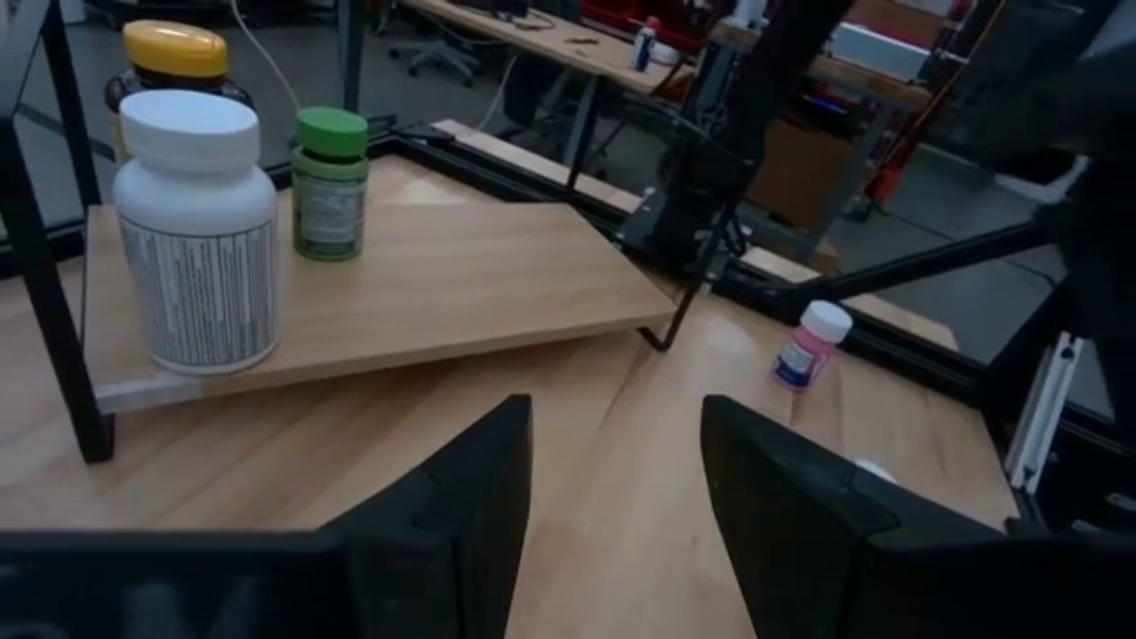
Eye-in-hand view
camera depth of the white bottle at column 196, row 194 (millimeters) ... 246
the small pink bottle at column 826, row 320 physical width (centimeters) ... 3.6
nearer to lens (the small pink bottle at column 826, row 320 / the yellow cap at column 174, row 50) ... yellow cap
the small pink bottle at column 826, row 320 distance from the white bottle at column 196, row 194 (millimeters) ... 452
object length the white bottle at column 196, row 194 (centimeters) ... 13.5
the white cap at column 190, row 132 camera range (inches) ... 9.2
